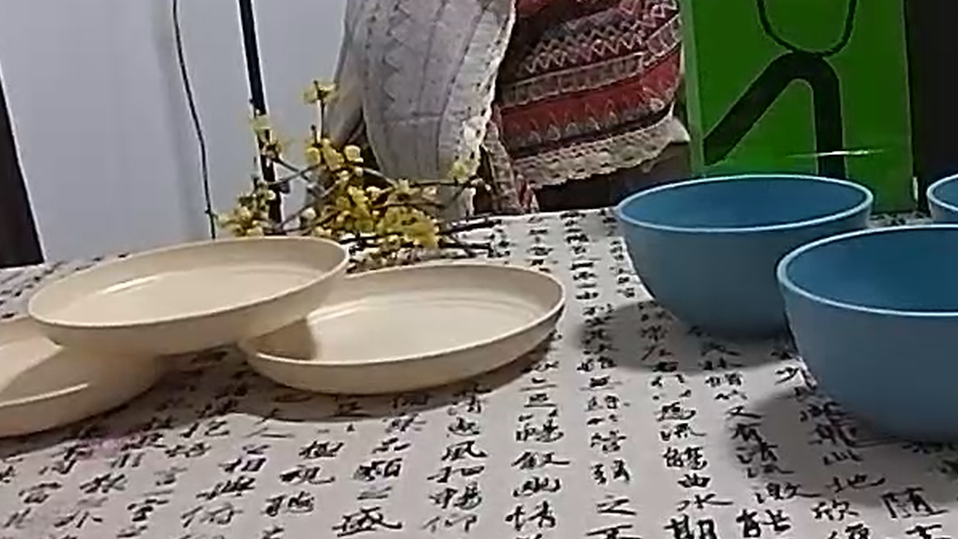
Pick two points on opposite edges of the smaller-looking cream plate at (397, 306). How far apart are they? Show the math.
Actual size ~ 19.4 cm
Opposite edges: (246, 356), (561, 302)
Size in pixels = sqrt((561 - 246)**2 + (356 - 302)**2) = 320 px
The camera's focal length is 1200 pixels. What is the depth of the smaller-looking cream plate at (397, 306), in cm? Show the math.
Distance = focal length * actual size / size in pixels = 1200 * 19.4 / 320 = 72.8 cm
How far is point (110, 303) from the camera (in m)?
0.751
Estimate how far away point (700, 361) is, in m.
0.652
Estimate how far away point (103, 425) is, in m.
0.653
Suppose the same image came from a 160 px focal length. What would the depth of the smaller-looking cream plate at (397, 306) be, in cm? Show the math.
Distance = focal length * actual size / size in pixels = 160 * 19.4 / 320 = 9.7 cm
